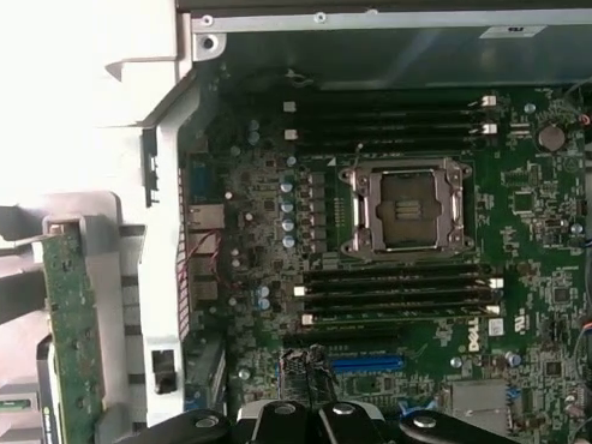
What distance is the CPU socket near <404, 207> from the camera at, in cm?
36.1

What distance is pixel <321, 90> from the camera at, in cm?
35.1

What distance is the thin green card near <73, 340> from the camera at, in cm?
31.1

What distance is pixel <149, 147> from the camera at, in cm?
22.2

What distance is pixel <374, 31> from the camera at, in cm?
22.0

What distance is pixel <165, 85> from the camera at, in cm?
20.9

